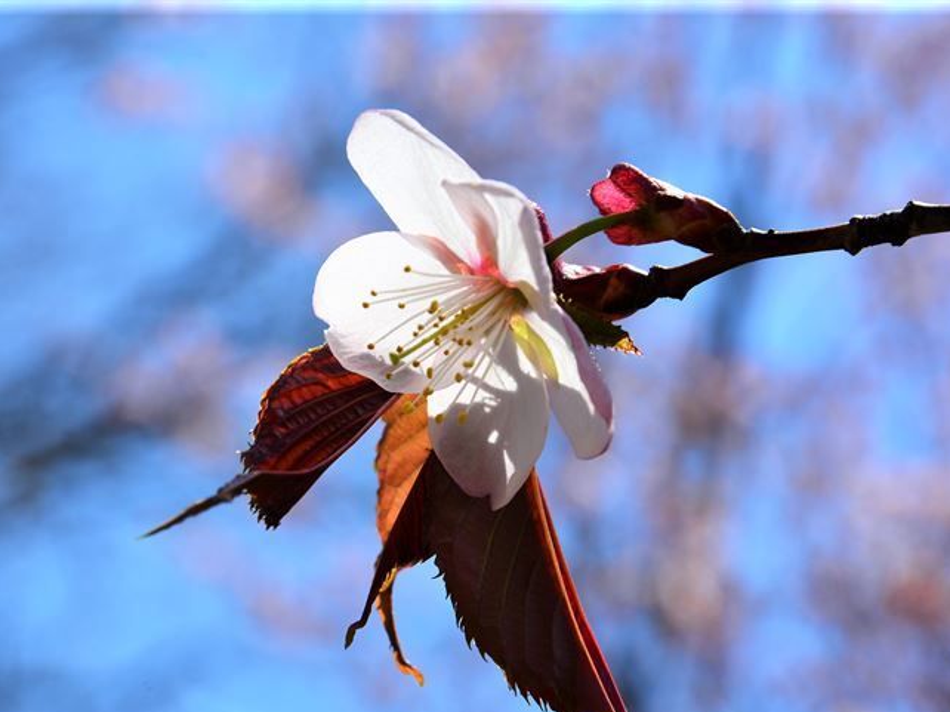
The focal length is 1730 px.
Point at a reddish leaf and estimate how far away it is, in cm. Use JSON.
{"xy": [388, 509], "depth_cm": 17.0}
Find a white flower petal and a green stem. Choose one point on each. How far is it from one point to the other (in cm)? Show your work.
White flower petal: pixel (490, 422), depth ≈ 16.7 cm
Green stem: pixel (586, 231), depth ≈ 15.7 cm
Gap across the image ≈ 1.9 cm
Depth gap = 16.7 − 15.7 = 1.0 cm
Straight-line distance = √(gap across the image² + depth gap²) = √(1.9² + 1.0²) = 2.1 cm
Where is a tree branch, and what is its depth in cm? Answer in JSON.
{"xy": [822, 242], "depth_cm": 15.2}
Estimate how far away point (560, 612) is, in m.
0.17
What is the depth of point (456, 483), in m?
0.17
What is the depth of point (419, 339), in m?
0.18
